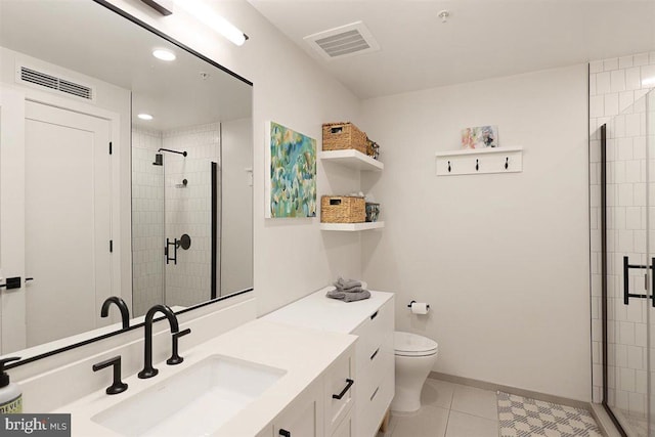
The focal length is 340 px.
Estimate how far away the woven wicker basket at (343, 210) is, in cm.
243.2
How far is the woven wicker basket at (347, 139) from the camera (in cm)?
244.9
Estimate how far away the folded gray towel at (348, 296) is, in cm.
215.2
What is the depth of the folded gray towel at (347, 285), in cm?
222.9
